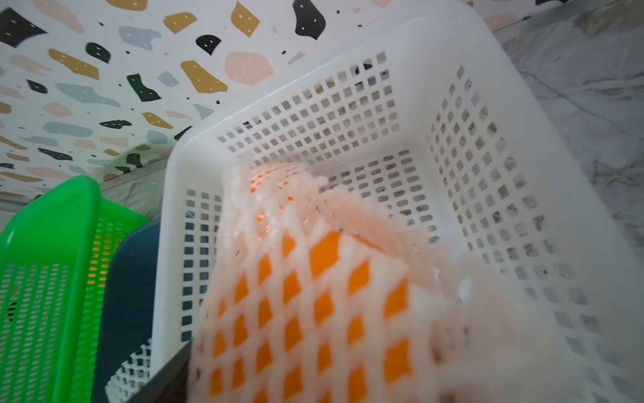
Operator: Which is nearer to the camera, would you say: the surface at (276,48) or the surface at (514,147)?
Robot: the surface at (514,147)
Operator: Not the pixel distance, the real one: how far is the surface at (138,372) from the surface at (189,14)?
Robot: 328 mm
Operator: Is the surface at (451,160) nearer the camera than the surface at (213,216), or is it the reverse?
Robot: the surface at (451,160)
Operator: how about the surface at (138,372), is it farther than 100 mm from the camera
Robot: yes
